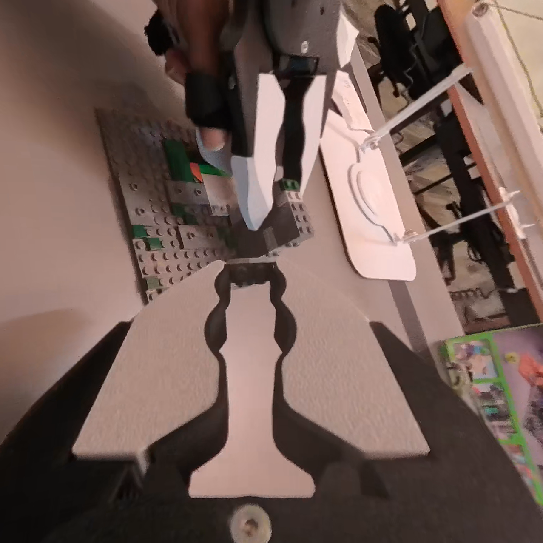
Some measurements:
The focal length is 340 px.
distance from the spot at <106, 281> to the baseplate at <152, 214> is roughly 5.3 cm
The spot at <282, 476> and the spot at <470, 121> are 168.2 cm apart.
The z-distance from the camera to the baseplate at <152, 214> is 21.3 cm.
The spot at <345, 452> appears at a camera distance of 6.3 cm.
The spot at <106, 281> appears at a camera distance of 18.3 cm.
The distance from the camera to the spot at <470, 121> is 149.7 cm.
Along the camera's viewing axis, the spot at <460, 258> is 316.2 cm out.
